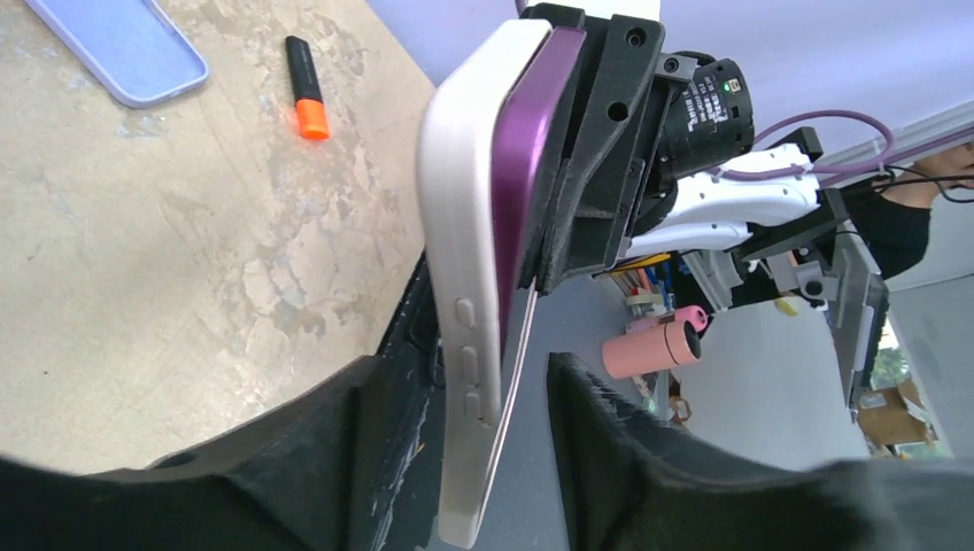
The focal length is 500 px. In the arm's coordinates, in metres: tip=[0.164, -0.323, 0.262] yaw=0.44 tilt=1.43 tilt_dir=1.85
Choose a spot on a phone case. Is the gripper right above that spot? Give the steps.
Phone case: pixel (120, 33)
Where the gripper would land: (162, 463)
Error right in the picture ≈ -0.117 m
Error up in the picture ≈ 0.277 m
Picture right, in the arm's axes = (cos(yaw), sin(yaw)) = (cos(0.44), sin(0.44)) = (0.905, 0.426)
Picture up, in the arm's axes = (-sin(yaw), cos(yaw)) = (-0.426, 0.905)
Move = error right × picture right + error up × picture up = -0.117 × (0.905, 0.426) + 0.277 × (-0.426, 0.905) = (-0.224, 0.201) m
New position = tip + move = (0.164, -0.323) + (-0.224, 0.201) = (-0.060, -0.122) m
Distance to move = √((-0.224)² + 0.201²) = 0.301 m
Lined up (within 0.02 m)? 0.301 ≥ 0.02, so no
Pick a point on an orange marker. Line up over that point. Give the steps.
Orange marker: pixel (309, 103)
Where the gripper would land: (162, 463)
Error right in the picture ≈ 0.021 m
Error up in the picture ≈ 0.319 m
Picture right, in the arm's axes = (cos(yaw), sin(yaw)) = (cos(0.44), sin(0.44)) = (0.905, 0.426)
Picture up, in the arm's axes = (-sin(yaw), cos(yaw)) = (-0.426, 0.905)
Move = error right × picture right + error up × picture up = 0.021 × (0.905, 0.426) + 0.319 × (-0.426, 0.905) = (-0.117, 0.298) m
New position = tip + move = (0.164, -0.323) + (-0.117, 0.298) = (0.047, -0.025) m
Distance to move = √((-0.117)² + 0.298²) = 0.320 m
Lined up to begin with (within 0.02 m)? 0.320 ≥ 0.02, so no
